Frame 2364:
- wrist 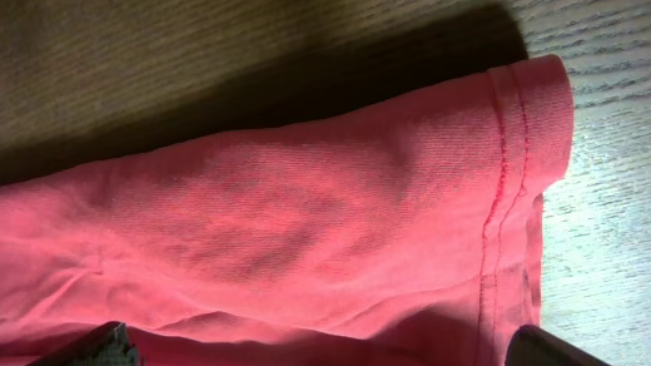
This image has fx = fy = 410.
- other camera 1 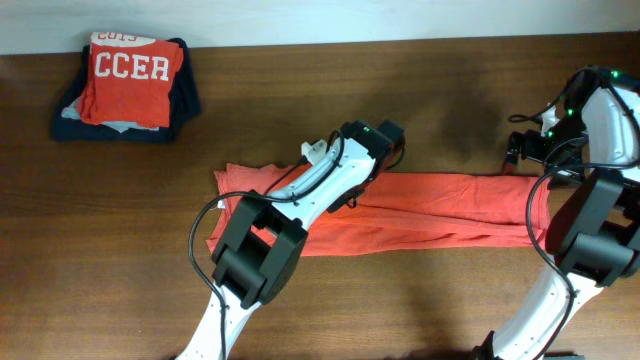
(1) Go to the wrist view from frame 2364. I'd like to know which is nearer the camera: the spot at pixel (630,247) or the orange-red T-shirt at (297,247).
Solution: the orange-red T-shirt at (297,247)
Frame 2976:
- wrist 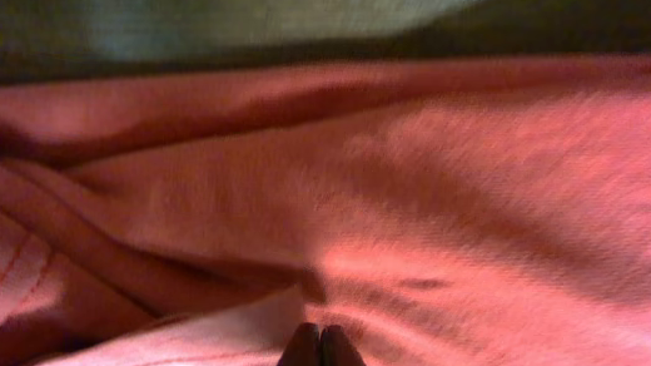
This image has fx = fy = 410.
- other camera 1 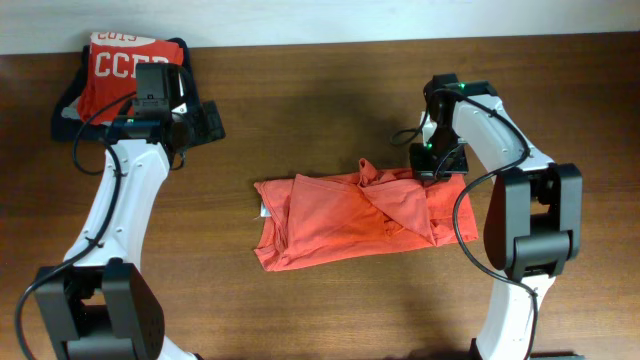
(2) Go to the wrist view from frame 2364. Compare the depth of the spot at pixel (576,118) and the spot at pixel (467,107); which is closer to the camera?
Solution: the spot at pixel (467,107)
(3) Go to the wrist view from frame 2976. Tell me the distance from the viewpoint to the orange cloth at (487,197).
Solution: 86 mm
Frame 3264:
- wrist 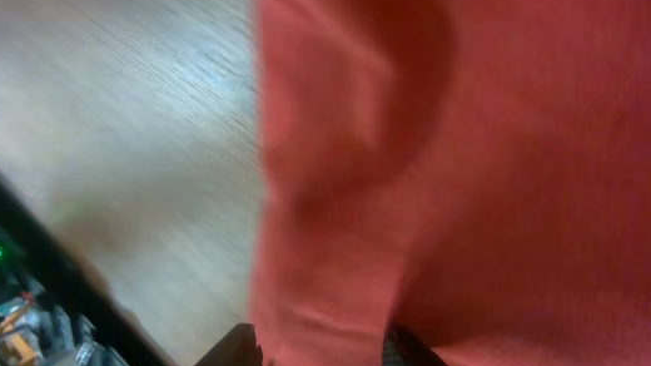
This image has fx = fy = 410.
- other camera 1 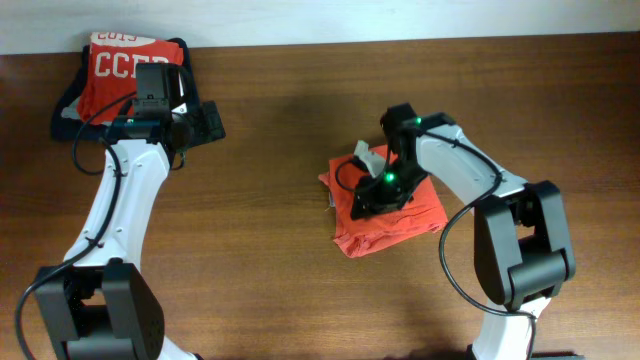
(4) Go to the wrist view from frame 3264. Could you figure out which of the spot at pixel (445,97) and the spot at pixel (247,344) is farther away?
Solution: the spot at pixel (445,97)
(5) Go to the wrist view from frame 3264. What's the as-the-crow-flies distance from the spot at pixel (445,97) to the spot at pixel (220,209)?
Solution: 126 mm
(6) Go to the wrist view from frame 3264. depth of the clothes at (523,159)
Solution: 101 mm
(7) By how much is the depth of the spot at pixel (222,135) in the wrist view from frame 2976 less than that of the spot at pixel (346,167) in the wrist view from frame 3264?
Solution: 32 mm
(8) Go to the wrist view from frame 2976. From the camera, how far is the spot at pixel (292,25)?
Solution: 94 mm
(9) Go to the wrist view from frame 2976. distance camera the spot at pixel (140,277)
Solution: 100 mm
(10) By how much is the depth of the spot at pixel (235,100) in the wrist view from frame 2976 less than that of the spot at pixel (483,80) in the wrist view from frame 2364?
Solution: 24 mm
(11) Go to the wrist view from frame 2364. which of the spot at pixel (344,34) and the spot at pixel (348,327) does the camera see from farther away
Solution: the spot at pixel (348,327)
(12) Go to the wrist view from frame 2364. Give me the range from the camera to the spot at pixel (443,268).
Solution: 149 mm
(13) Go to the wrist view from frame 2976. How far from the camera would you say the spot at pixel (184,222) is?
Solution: 96 mm
